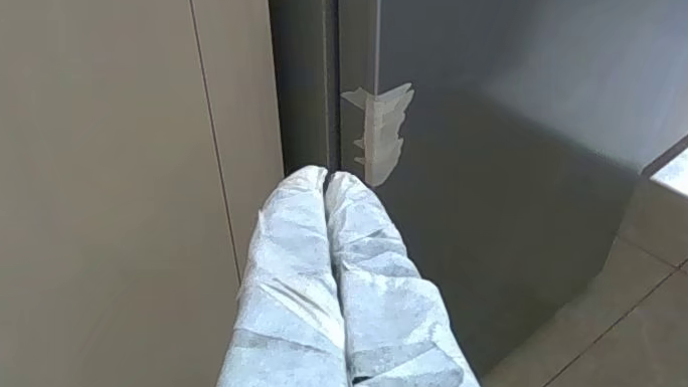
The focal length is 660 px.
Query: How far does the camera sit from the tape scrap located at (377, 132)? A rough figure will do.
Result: 0.58 m
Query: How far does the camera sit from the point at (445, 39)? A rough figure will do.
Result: 0.57 m
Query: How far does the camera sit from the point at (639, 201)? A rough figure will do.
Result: 1.56 m
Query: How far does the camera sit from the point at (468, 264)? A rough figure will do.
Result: 0.86 m
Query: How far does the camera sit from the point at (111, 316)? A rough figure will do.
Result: 0.60 m
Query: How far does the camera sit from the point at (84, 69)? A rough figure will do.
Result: 0.45 m
